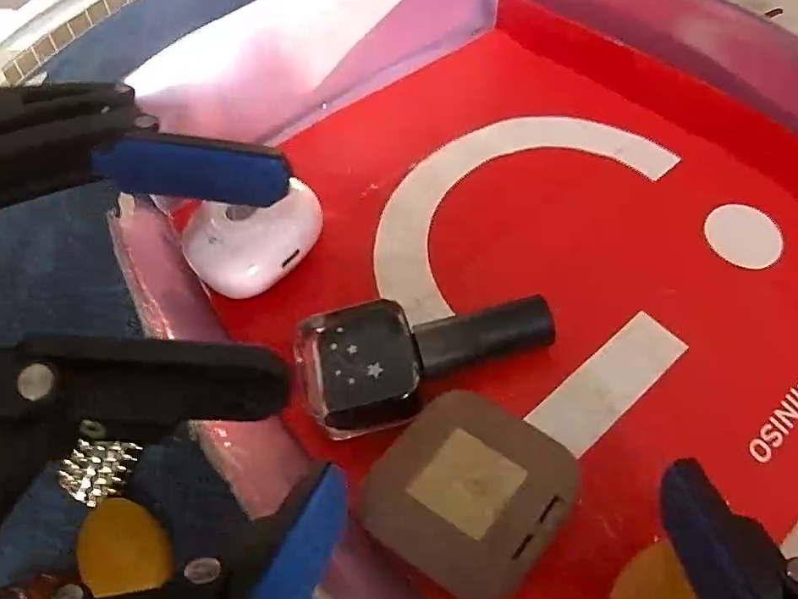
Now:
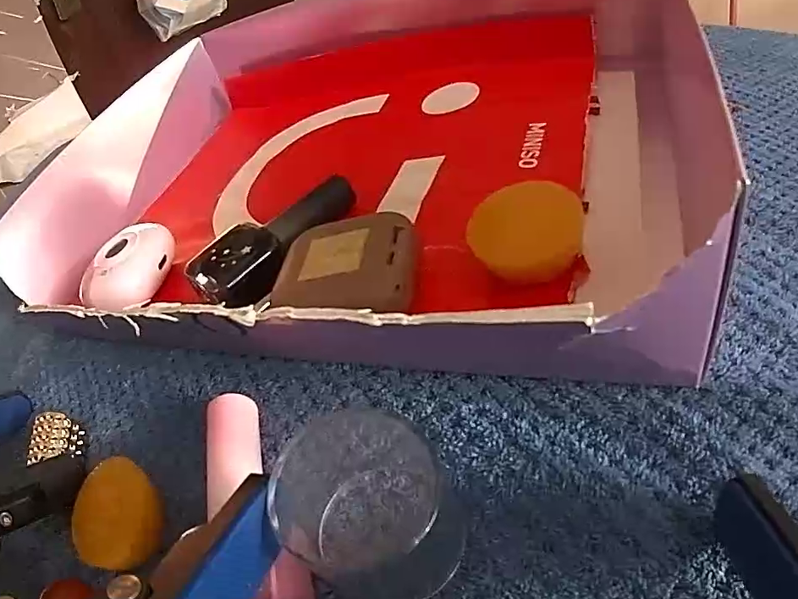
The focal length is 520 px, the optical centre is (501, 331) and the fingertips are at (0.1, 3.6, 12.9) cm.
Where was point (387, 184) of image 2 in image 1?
[600, 340]
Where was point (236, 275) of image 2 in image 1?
[346, 402]
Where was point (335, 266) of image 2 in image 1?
[458, 509]
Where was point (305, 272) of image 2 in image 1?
[421, 484]
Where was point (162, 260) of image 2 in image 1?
[290, 256]
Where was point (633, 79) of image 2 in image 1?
out of view
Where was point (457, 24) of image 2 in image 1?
[788, 117]
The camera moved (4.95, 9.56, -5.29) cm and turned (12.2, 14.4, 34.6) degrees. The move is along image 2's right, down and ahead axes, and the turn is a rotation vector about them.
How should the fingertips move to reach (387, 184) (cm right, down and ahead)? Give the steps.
In image 1: (600, 340)
Lens distortion: small
Without the rotation = (600, 340) rotated by (-12.2, -14.4, -34.6) degrees = (496, 426)
Disparity in y = 426 - 184 = 242 px
Pixels from centre = 426 - 331 = 95 px
Depth = (focal length × move down - pixels from centre × move ahead) / disparity = (520 × 9.56 - 95 × (-5.29)) / 242 = (4971.2 - (-502.55)) / 242 = 5473.75 / 242 = 22.6 cm
Right of the camera ≈ -5.2 cm
Down from the camera ≈ -6.7 cm
From the fingertips = (right, down, depth) - fingertips = (-5.2, -6.7, 22.6) - (0.1, 3.6, 12.9) = (-5.3, -10.3, 9.7) cm
Between the fingers? no
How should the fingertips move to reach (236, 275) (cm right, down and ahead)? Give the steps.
In image 1: (346, 402)
Lens distortion: noticeable, but triangulation still works here
Without the rotation = (346, 402) rotated by (-12.2, -14.4, -34.6) degrees = (299, 662)
Disparity in y = 662 - 275 = 387 px
Pixels from centre = 662 - 331 = 331 px
Depth = (focal length × move down - pixels from centre × move ahead) / disparity = (520 × 9.56 - 331 × (-5.29)) / 387 = (4971.2 - (-1750.99)) / 387 = 6722.19 / 387 = 17.4 cm
Right of the camera ≈ -9.8 cm
Down from the camera ≈ -2.1 cm
From the fingertips = (right, down, depth) - fingertips = (-9.8, -2.1, 17.4) - (0.1, 3.6, 12.9) = (-9.9, -5.7, 4.5) cm
Between the fingers? no
